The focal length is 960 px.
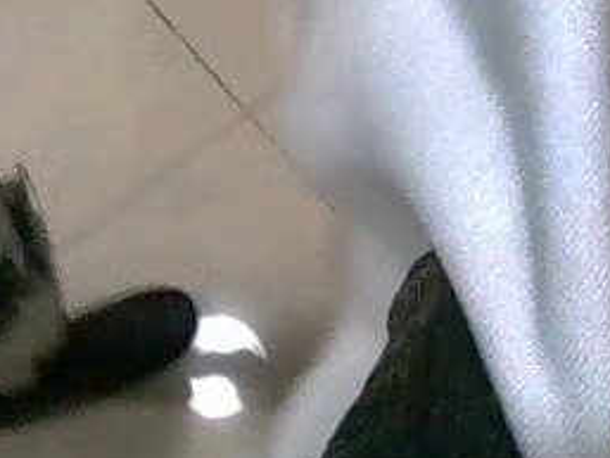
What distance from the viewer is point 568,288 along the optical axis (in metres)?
0.066

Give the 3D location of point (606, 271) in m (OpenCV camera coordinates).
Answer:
(0.022, 0.003, 0.066)

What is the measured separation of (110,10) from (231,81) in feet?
0.416

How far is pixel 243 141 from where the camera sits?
2.682ft

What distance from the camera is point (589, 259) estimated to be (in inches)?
2.60

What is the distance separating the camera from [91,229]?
2.610ft

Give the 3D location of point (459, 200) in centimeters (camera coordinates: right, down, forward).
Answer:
(1.2, -0.2, 7.6)

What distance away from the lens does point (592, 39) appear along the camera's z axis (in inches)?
2.71

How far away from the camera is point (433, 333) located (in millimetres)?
69

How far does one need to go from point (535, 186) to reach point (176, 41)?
0.804 meters

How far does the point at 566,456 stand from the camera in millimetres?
63

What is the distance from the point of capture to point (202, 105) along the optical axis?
2.721 feet

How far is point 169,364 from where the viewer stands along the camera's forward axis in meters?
0.753

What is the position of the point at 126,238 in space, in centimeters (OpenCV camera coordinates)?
(-14.0, 0.6, 79.3)
